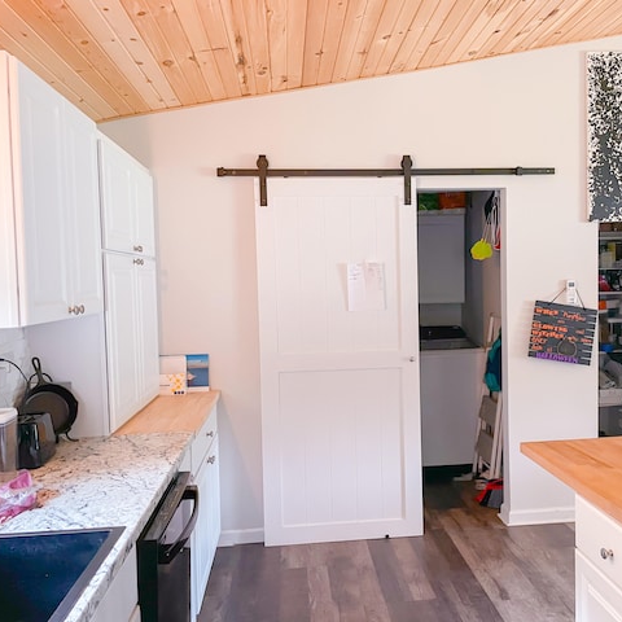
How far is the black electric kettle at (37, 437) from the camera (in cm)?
179.3
